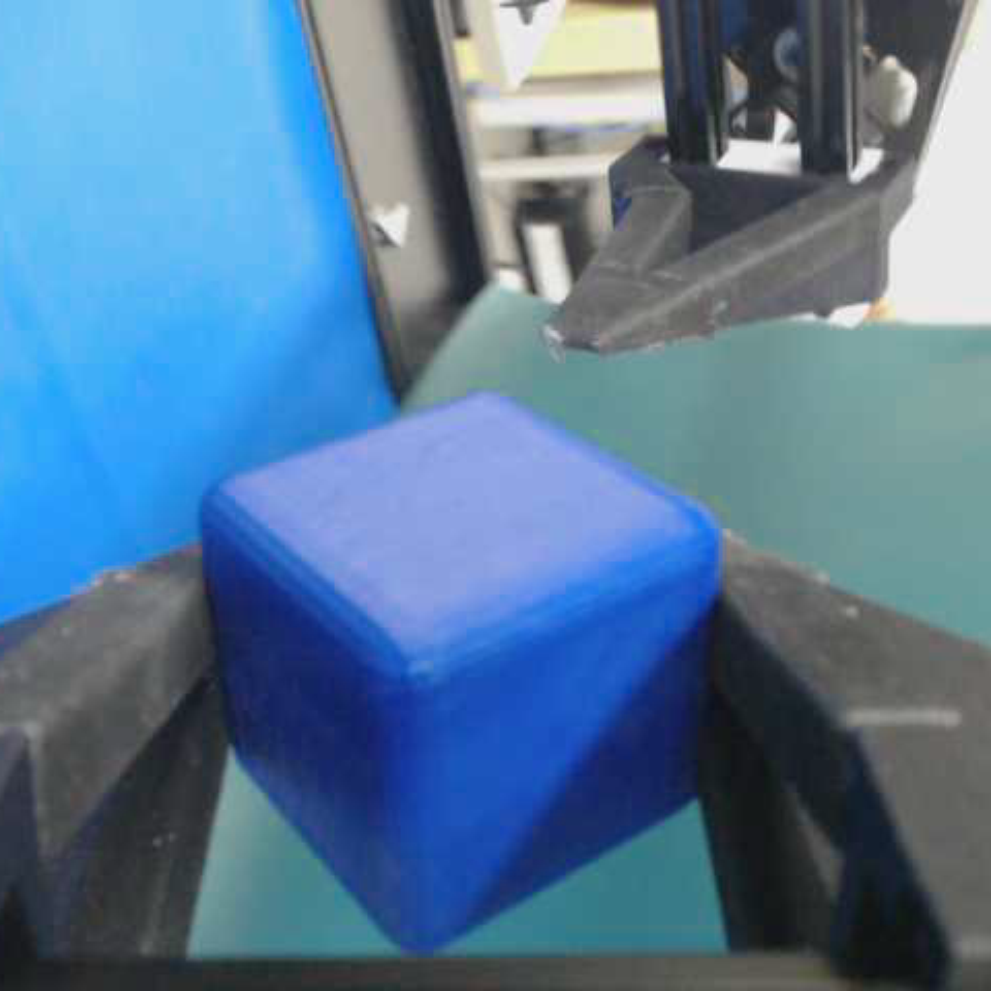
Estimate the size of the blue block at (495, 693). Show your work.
Real size ≈ 5.1 cm
Opposite edges: (401, 420), (559, 879)
Apparent size = √((559 − 401)² + (879 − 420)²) = 485 px
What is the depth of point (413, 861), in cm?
12.0
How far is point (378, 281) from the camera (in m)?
0.778
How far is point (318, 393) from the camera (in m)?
0.738
